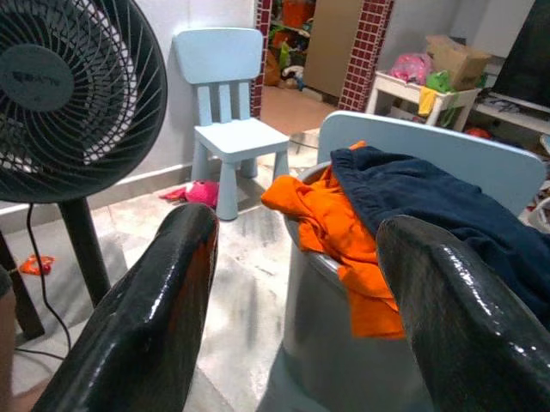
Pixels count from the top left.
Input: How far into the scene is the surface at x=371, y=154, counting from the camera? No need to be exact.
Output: The depth is 0.56 metres.
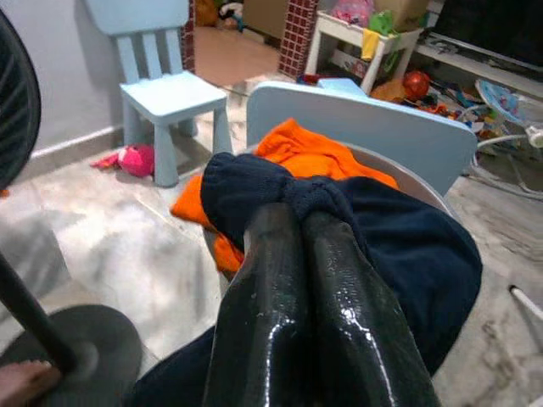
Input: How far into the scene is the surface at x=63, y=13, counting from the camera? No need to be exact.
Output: The depth is 1.02 metres.
